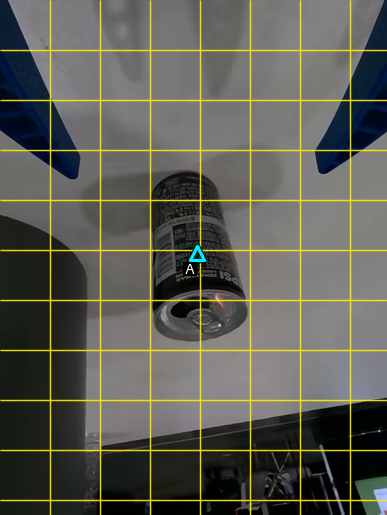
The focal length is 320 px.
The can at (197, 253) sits 6.8 inches from the camera.
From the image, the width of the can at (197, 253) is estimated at 1.9 inches.
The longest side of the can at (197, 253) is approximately 4.5 inches.
